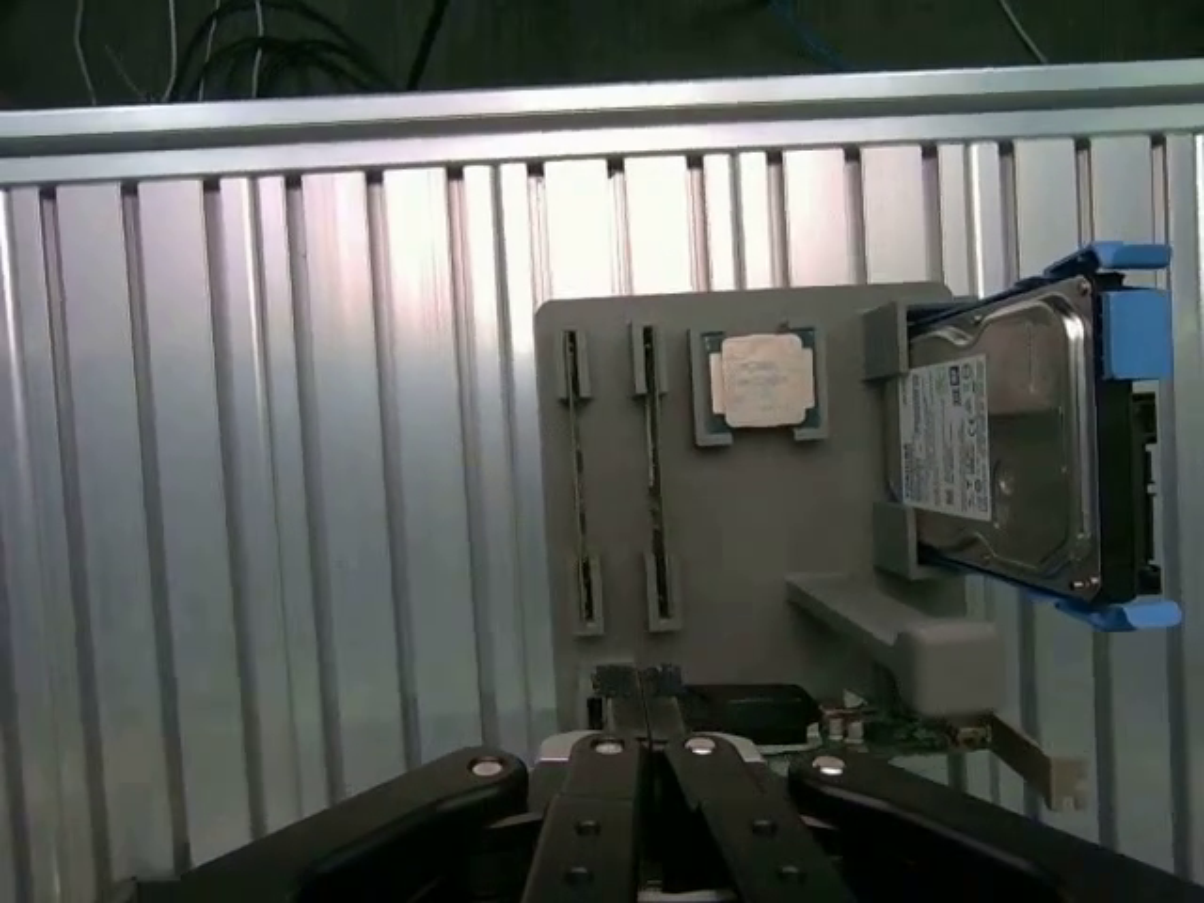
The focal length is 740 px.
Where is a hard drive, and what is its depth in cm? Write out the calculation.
Pixel: (1022, 461)
Edge pixels: (1017, 294), (1028, 586)
Size in pixels = √((1028 − 1017)² + (586 − 294)²) = 292 px
Real size ≈ 10.1 cm
Depth = focal length × real size ÷ size in pixels = 740 × 10.1 ÷ 292 = 25.6 cm
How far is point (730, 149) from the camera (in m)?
0.369
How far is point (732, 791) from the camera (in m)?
0.094
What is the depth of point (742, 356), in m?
0.350
